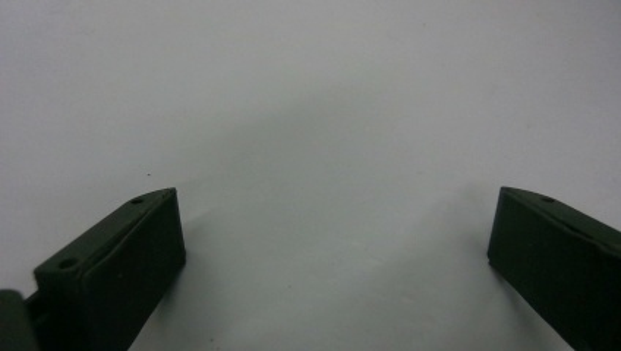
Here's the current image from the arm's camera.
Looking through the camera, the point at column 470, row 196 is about 11.7 cm away.
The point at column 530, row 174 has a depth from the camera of 12.0 cm.
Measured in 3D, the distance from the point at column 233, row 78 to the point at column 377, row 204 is 8.1 cm.
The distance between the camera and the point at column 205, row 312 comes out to 9.8 cm.
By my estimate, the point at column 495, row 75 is 14.6 cm from the camera.
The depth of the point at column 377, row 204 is 11.4 cm.
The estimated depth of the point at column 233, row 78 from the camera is 13.7 cm.
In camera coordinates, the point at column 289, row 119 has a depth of 13.0 cm.
